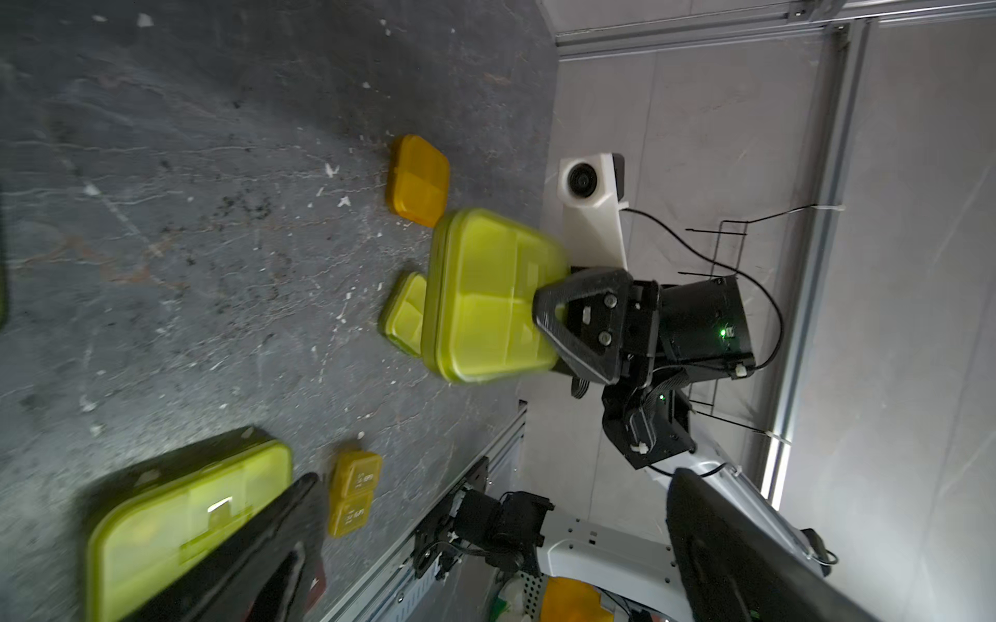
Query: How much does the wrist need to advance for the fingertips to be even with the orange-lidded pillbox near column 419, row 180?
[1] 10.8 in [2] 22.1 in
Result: 1
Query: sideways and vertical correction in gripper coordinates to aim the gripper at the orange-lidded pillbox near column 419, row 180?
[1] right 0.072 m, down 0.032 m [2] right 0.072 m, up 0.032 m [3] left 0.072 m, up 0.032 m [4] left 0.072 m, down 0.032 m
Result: 3
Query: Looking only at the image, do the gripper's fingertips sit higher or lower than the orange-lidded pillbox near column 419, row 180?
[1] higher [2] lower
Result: 2
